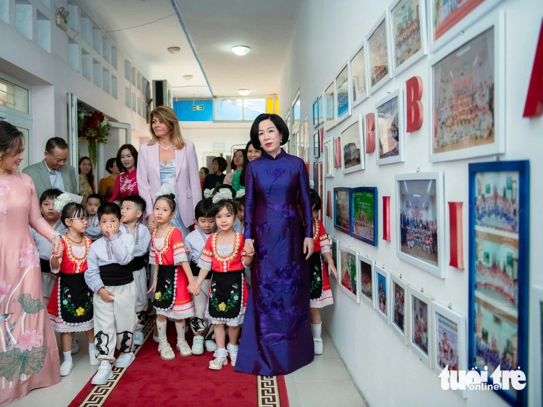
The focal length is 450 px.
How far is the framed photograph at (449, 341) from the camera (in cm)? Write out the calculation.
Endpoints: (436, 302), (439, 372)
True span ≈ 22.5 cm
Apparent span = √((439 - 436)² + (372 - 302)²) = 70 px
Distance = focal length × true span / apparent span = 450 × 22.5 / 70 = 144.6 cm
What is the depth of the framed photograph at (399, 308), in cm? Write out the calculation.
Endpoints: (391, 273), (406, 344)
True span ≈ 30.4 cm
Apparent span = √((406 - 391)² + (344 - 273)²) = 73 px
Distance = focal length × true span / apparent span = 450 × 30.4 / 73 = 187.4 cm
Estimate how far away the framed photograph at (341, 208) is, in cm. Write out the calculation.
Endpoints: (341, 187), (341, 231)
True span ≈ 29.6 cm
Apparent span = 231 - 187 = 44 px
Distance = focal length × true span / apparent span = 450 × 29.6 / 44 = 302.7 cm
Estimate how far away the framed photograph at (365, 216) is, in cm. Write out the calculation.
Endpoints: (364, 186), (363, 241)
True span ≈ 29.7 cm
Apparent span = √((364 - 363)² + (241 - 186)²) = 55 px
Distance = focal length × true span / apparent span = 450 × 29.7 / 55 = 243.0 cm
